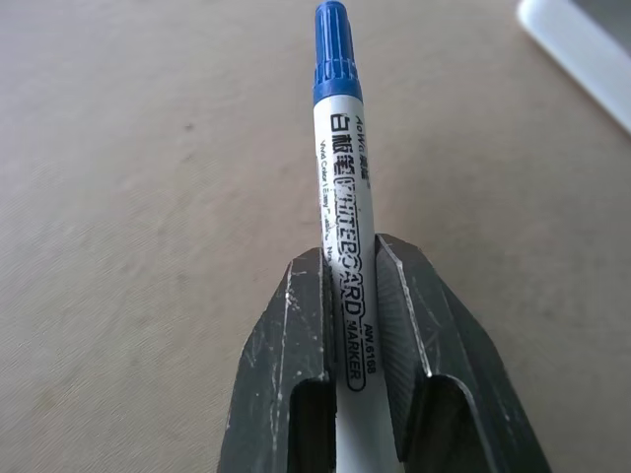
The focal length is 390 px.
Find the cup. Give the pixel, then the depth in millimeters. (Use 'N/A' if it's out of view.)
N/A
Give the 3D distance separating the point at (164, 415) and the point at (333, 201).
66mm
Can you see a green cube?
No
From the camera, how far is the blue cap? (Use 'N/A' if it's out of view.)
102mm
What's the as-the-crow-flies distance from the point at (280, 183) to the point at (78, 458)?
87mm
